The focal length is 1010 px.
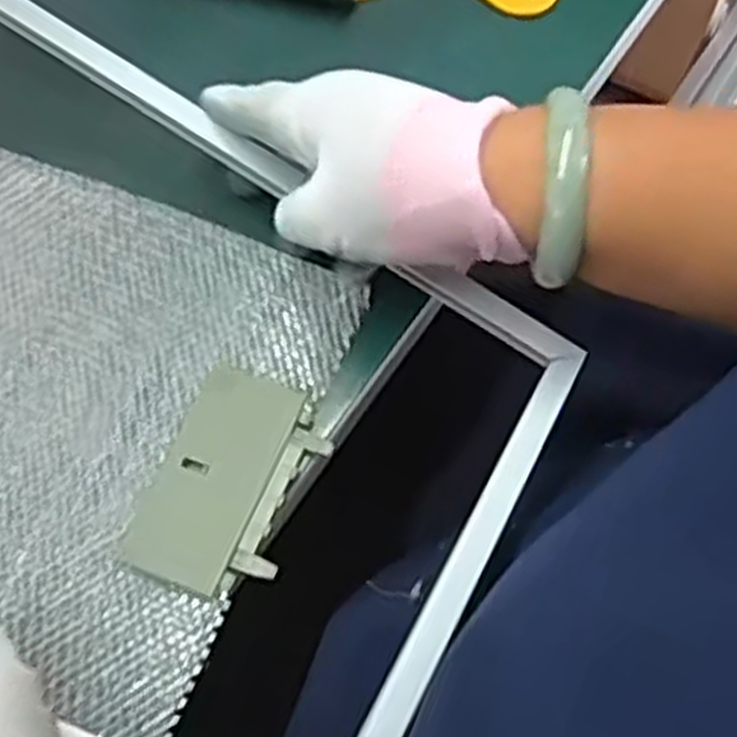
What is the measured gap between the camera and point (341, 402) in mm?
412

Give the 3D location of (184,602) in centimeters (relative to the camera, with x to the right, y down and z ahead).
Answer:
(-6.8, 8.7, 38.6)

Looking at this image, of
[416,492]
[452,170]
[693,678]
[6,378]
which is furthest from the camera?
[416,492]

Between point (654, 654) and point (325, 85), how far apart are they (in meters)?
0.251

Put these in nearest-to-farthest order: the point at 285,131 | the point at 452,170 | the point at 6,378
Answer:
the point at 452,170, the point at 285,131, the point at 6,378

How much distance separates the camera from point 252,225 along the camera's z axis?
0.456 meters

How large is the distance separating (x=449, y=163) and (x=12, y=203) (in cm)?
20.7

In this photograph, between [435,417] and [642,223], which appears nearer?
[642,223]

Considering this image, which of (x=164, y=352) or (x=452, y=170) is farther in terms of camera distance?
(x=164, y=352)

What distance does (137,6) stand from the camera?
50.6 centimetres

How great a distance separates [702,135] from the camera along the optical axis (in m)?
0.344

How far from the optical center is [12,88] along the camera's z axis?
499 millimetres

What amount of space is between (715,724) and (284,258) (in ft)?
0.937

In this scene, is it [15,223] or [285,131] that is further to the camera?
[15,223]

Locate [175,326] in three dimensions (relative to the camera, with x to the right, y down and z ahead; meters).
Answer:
(-0.080, -0.018, 0.429)

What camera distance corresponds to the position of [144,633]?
1.253 ft

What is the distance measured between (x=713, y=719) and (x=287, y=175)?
28.1 cm

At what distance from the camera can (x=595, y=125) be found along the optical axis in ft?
1.148

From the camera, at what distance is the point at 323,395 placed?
0.415 m

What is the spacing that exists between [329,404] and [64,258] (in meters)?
0.131

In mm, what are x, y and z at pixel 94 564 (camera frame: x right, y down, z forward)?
(-101, 73, 391)

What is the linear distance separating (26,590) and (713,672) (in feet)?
0.885

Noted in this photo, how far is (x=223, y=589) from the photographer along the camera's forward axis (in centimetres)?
38.5
